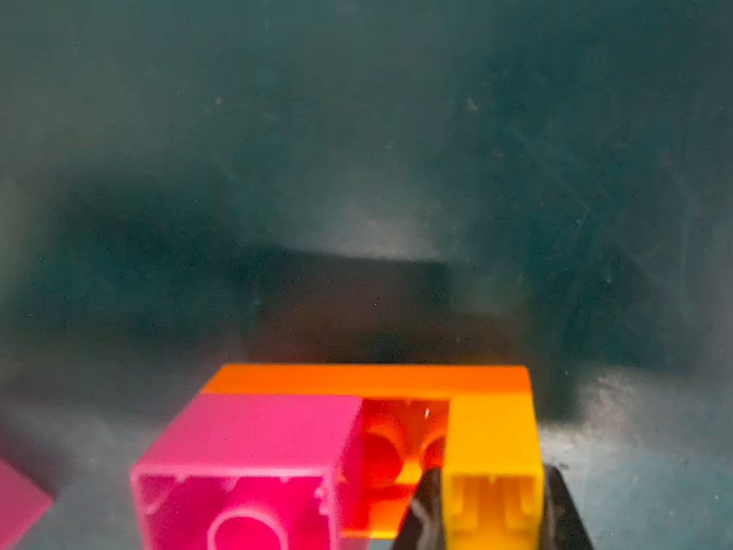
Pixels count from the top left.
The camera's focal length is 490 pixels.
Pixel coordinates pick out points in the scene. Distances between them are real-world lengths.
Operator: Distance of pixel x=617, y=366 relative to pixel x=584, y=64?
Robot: ~6.1 cm
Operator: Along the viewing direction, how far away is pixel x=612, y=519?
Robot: ~11.5 cm
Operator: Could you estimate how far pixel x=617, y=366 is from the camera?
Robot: ~10.2 cm
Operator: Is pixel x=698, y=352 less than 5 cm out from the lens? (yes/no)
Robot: No
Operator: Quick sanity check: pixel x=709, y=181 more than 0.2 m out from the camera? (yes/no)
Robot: No
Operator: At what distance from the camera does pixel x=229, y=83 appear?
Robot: ~10.5 cm
